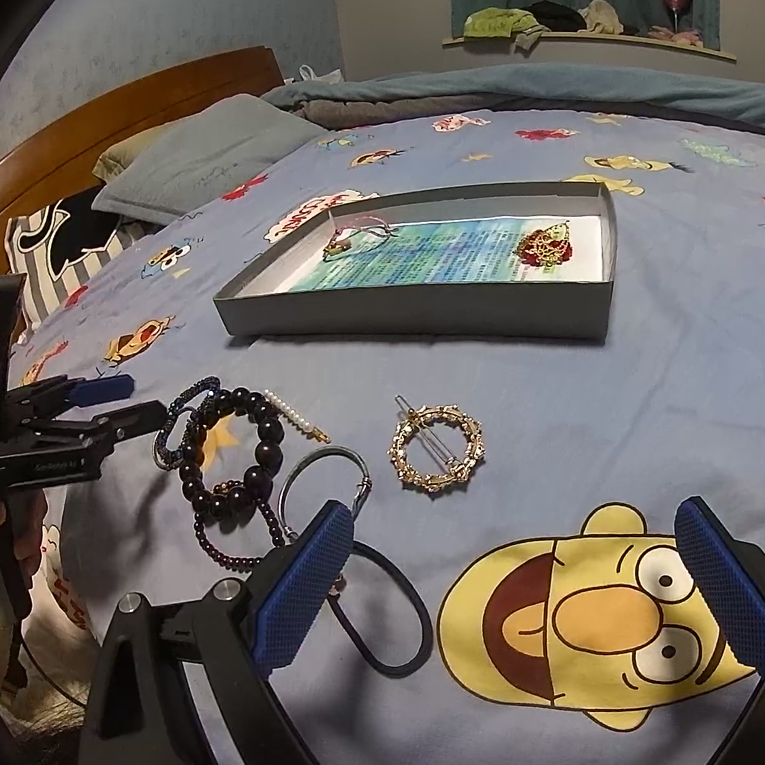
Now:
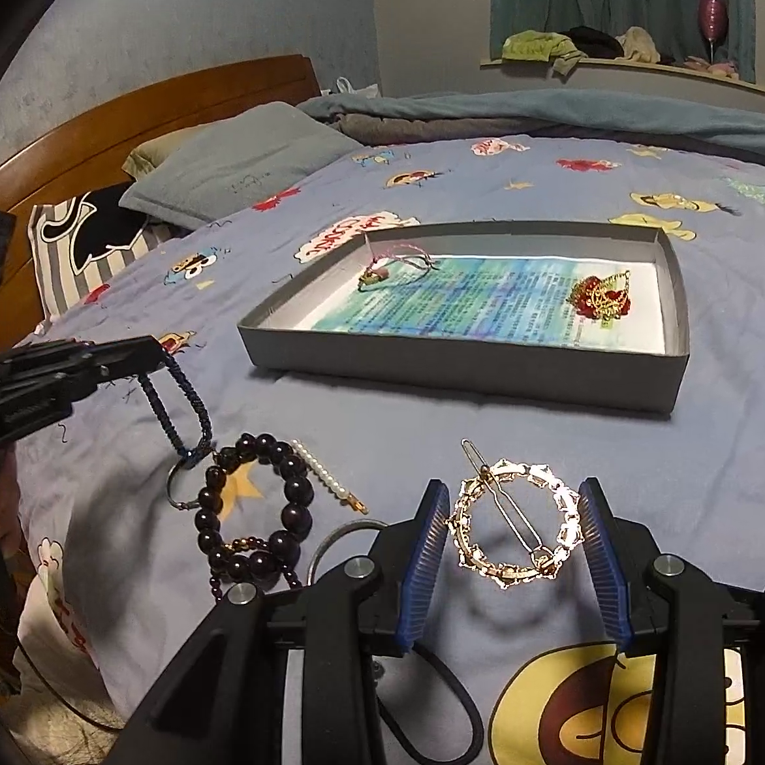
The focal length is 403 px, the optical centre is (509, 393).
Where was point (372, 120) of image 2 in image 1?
[335, 105]
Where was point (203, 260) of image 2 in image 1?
[178, 251]
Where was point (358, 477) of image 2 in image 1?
[322, 413]
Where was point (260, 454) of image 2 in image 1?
[236, 406]
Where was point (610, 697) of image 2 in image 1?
[551, 593]
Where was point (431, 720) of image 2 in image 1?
[386, 623]
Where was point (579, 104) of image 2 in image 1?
[540, 78]
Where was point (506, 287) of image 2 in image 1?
[458, 246]
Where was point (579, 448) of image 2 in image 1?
[515, 375]
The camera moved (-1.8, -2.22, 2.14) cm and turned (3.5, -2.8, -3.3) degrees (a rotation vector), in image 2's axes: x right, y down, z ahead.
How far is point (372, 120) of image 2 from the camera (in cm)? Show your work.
In image 1: (335, 105)
Lens distortion: too large to triangulate
Estimated depth ≈ 104.3 cm
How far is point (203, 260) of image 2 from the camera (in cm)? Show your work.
In image 1: (178, 251)
Lens distortion: too large to triangulate
Estimated depth ≈ 47.3 cm
